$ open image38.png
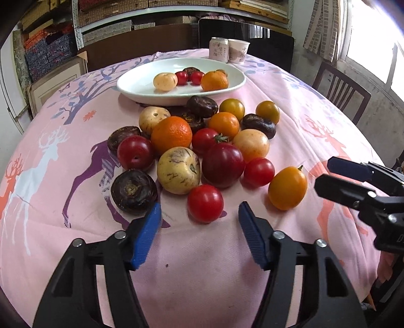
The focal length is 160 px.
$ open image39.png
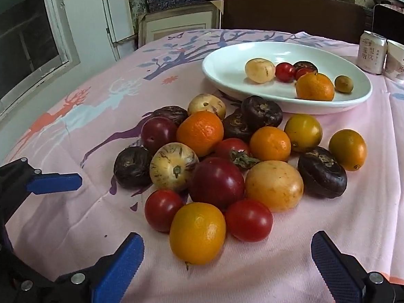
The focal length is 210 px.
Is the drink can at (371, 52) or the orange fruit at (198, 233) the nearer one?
orange fruit
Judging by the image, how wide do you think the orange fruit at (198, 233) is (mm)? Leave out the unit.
35
